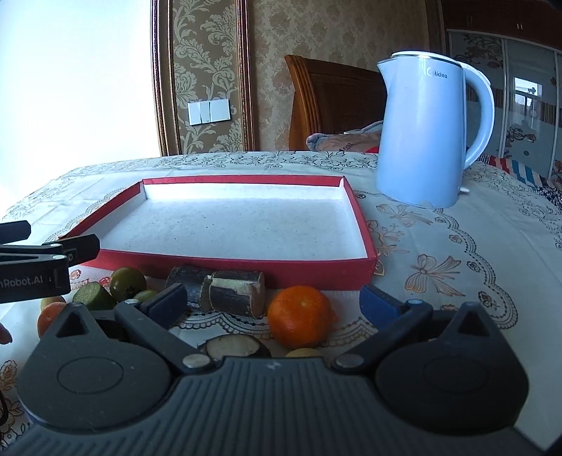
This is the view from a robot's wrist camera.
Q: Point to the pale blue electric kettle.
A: (428,133)
